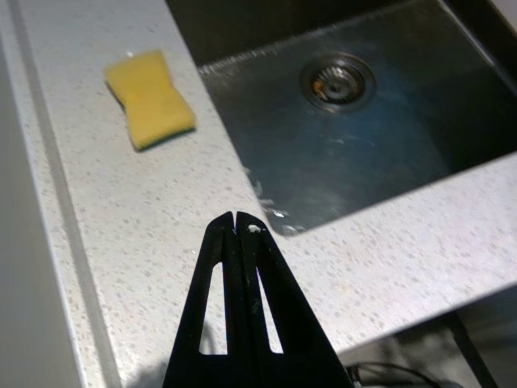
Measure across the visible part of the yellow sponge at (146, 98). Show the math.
True size ~ 5.0 cm
Endpoints: (124, 108), (174, 87)
Size in pixels = sqrt((174 - 124)**2 + (108 - 87)**2) = 54 px
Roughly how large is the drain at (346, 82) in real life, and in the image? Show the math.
True size ~ 11.7 cm
Endpoints: (300, 82), (374, 82)
Size in pixels = 374 - 300 = 74 px
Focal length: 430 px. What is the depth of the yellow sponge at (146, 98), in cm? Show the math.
Distance from the camera = focal length * true size / size in pixels = 430 * 5.0 / 54 = 39.8 cm
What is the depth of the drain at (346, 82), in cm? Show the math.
Distance from the camera = focal length * true size / size in pixels = 430 * 11.7 / 74 = 68.0 cm
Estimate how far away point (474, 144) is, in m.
0.613
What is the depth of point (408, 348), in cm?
106.3
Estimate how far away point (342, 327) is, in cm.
32.2
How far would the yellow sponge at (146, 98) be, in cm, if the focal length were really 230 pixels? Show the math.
Distance from the camera = focal length * true size / size in pixels = 230 * 5.0 / 54 = 21.3 cm
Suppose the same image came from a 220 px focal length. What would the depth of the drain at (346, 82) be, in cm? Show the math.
Distance from the camera = focal length * true size / size in pixels = 220 * 11.7 / 74 = 34.8 cm
